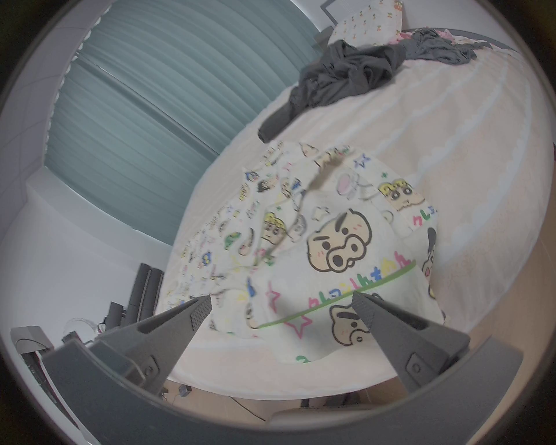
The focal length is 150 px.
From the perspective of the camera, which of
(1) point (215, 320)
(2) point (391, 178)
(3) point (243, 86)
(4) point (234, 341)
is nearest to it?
(2) point (391, 178)

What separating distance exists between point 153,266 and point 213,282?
2249mm

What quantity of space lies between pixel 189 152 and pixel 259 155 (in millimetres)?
1345

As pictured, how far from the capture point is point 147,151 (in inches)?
47.25

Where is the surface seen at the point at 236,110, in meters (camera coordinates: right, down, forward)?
(-0.390, -1.066, 1.194)

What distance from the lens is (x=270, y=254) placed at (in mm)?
207

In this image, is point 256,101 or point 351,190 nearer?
point 351,190

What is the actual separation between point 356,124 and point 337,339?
0.309m

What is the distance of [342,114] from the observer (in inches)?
10.27

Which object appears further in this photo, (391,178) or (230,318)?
(230,318)

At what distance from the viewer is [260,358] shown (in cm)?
13.4

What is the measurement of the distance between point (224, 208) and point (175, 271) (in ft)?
1.248

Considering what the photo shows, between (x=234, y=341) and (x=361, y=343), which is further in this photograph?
(x=234, y=341)

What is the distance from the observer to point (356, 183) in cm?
16.7

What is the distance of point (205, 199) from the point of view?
702mm

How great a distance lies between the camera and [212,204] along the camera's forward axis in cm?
55.8

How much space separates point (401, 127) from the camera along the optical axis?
0.153 meters

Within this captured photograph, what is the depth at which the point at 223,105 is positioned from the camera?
44.72 inches

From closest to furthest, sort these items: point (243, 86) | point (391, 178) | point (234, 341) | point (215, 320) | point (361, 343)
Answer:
1. point (361, 343)
2. point (391, 178)
3. point (234, 341)
4. point (215, 320)
5. point (243, 86)

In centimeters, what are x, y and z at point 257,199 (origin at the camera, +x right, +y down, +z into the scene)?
(-3.9, -4.7, 29.2)

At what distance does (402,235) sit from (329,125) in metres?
0.270

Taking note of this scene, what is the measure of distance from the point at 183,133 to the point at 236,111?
573 millimetres

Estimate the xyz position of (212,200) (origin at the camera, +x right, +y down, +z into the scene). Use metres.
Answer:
(-0.268, -0.093, 0.588)
